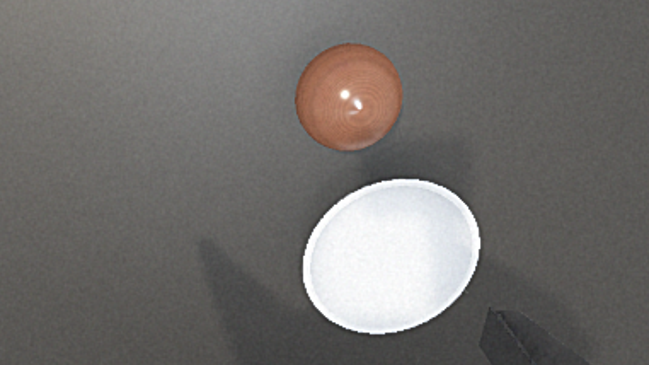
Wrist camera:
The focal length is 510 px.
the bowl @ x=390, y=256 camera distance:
0.25 meters
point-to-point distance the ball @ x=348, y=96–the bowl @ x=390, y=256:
0.10 meters
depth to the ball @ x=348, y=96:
0.18 meters
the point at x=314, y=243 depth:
0.22 meters
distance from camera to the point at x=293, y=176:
0.23 meters
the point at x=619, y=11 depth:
0.23 meters
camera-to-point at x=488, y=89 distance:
0.23 meters
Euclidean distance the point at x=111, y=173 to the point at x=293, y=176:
0.08 meters
